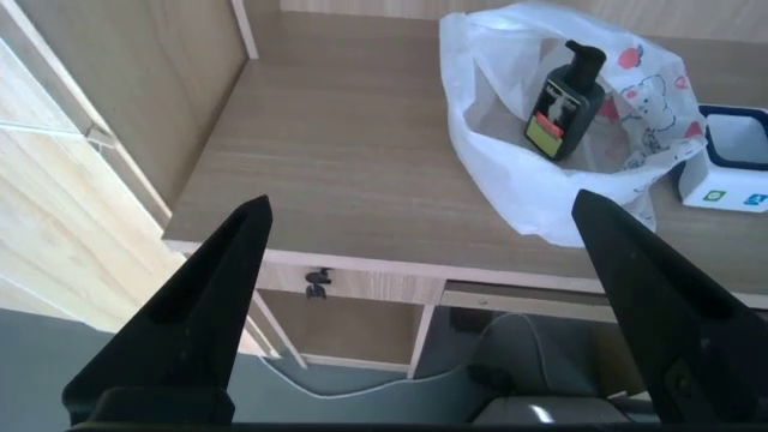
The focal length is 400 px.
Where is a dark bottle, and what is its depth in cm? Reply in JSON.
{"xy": [569, 102], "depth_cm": 42.2}
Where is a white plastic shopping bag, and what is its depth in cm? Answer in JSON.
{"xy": [502, 43], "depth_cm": 45.8}
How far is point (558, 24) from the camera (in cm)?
41.7
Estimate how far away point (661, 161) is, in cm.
37.8
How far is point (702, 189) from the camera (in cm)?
42.5
